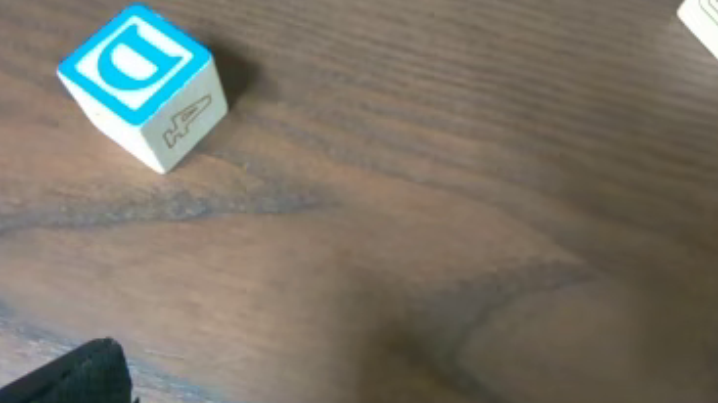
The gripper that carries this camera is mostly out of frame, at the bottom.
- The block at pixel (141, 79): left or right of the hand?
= left
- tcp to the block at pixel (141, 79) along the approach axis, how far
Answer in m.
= 0.087
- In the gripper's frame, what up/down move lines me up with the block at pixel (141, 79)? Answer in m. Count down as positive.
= -0.021
